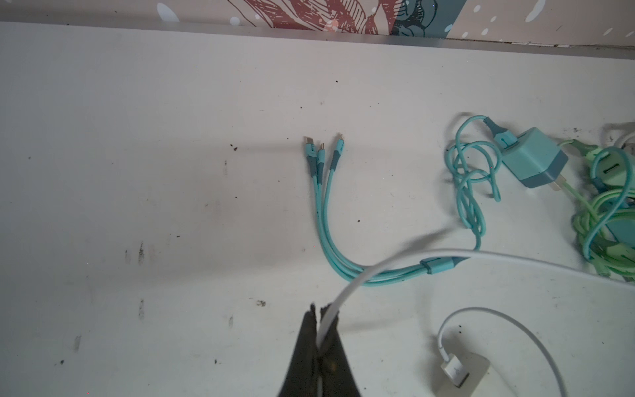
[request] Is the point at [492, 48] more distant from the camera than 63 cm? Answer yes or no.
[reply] no
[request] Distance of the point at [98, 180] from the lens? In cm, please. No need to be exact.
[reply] ~18 cm
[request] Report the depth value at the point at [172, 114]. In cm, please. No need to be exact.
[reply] ~21 cm
